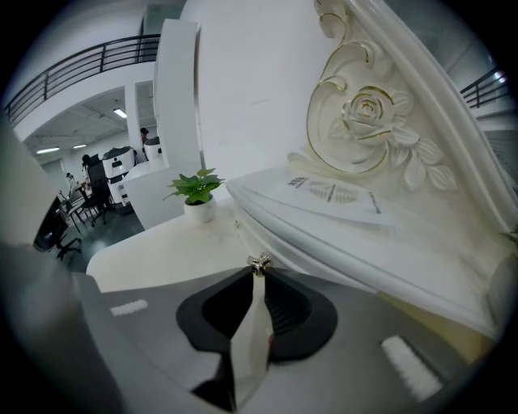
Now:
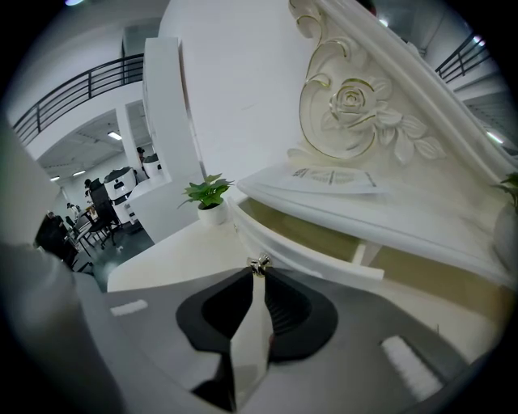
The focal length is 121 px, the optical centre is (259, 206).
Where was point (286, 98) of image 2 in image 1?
[297, 98]
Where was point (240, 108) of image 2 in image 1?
[247, 102]
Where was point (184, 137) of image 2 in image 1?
[187, 124]
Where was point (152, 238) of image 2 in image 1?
[142, 224]
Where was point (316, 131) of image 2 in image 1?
[323, 138]
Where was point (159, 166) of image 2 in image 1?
[159, 150]
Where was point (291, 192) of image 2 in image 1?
[282, 206]
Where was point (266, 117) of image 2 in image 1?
[272, 115]
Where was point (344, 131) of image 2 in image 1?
[353, 142]
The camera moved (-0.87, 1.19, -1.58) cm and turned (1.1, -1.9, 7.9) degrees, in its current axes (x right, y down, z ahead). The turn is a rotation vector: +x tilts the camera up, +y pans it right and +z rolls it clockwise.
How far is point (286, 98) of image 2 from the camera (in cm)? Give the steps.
Same point in image 1: (297, 98)
Lens distortion: too large to triangulate
Depth ≈ 23.2 cm
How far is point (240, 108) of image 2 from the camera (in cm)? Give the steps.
Same point in image 1: (247, 102)
Lens distortion: too large to triangulate
Depth ≈ 35.5 cm
